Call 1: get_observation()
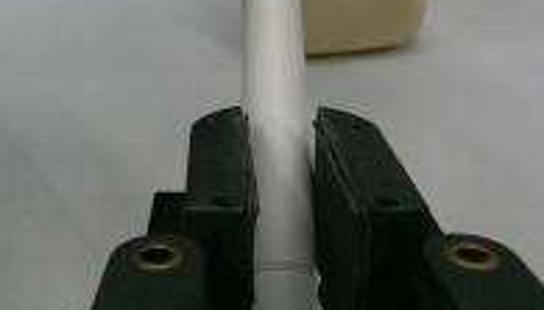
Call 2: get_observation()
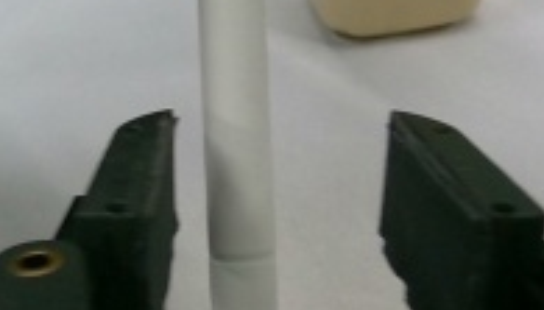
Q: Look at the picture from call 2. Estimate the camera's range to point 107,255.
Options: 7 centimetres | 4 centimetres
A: 7 centimetres
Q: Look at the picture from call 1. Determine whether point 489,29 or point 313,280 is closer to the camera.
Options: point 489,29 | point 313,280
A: point 313,280
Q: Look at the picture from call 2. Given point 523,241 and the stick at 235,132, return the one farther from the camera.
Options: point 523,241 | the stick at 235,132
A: the stick at 235,132
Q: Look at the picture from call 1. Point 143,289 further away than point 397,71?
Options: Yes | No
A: No
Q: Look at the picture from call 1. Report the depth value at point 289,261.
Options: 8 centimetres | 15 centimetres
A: 8 centimetres
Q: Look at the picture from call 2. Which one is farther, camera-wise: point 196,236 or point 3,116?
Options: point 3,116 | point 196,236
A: point 3,116
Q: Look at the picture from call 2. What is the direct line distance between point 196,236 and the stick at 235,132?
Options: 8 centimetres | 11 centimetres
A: 11 centimetres
